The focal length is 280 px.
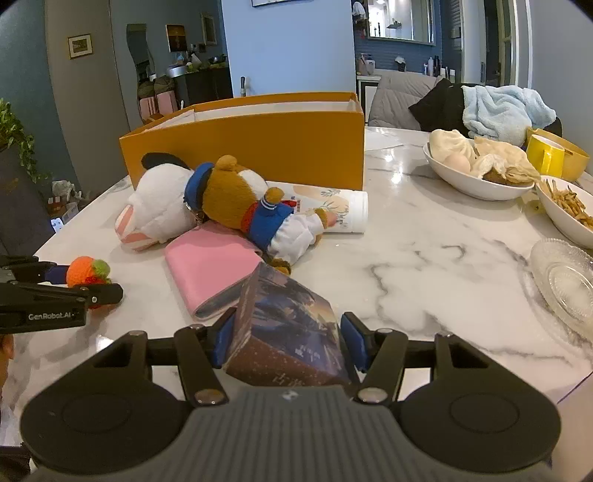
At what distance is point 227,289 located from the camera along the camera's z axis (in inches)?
8.22

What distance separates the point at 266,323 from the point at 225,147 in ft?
0.741

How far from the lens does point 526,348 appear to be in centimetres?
15.7

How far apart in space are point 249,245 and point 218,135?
0.123 meters

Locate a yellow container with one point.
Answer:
[552,156]

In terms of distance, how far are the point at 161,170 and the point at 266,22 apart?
185.7cm

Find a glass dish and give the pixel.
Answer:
(563,282)

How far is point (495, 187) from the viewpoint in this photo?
0.279 meters

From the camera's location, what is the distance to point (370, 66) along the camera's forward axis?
1.894 metres

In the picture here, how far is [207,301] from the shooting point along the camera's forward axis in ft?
0.665

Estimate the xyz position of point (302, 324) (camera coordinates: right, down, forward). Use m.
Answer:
(0.002, 0.029, 0.113)

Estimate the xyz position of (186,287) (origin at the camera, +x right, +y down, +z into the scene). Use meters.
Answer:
(-0.091, 0.026, 0.216)

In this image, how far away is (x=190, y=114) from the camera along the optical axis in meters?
0.429

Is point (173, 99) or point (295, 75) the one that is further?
point (173, 99)

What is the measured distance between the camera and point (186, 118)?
423mm

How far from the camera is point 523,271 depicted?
0.727 ft

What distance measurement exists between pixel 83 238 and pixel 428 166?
0.573m

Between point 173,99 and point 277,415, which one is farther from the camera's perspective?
point 173,99

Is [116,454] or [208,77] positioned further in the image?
[208,77]

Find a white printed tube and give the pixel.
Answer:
[334,210]

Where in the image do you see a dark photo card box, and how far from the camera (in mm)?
(287, 323), 110 mm
